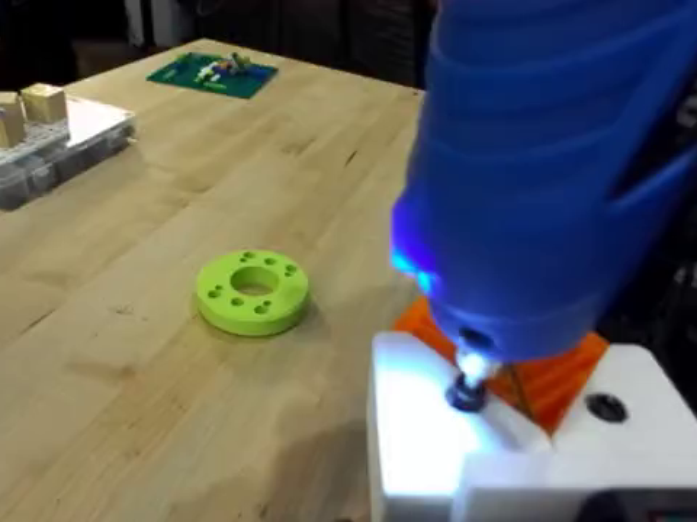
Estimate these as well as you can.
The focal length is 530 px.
Operator: What is the distance between the camera and point (240, 463)? Answer in a sentence.
Robot: In this image, the depth of point (240, 463) is roughly 299 millimeters.
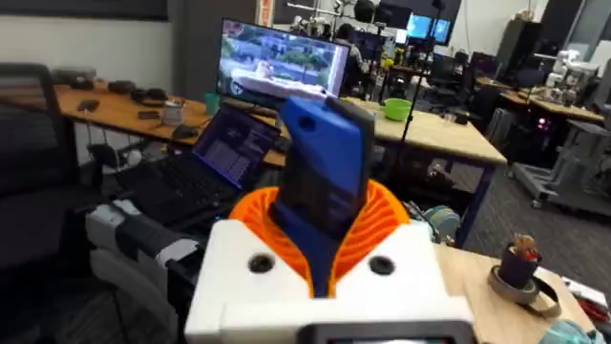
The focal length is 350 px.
Operator: What is the distance between the camera and point (346, 48)? Answer in a sentence.
Robot: In this image, the depth of point (346, 48) is roughly 1349 millimeters.
